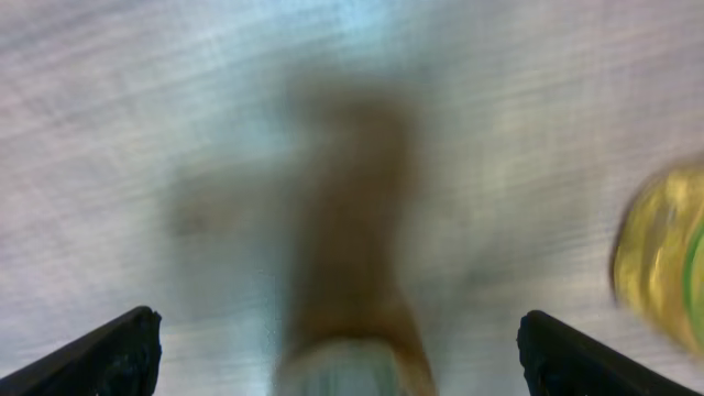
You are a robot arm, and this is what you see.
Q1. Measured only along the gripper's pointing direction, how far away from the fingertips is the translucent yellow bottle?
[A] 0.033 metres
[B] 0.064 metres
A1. A

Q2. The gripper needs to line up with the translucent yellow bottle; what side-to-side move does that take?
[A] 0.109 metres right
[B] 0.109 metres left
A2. A

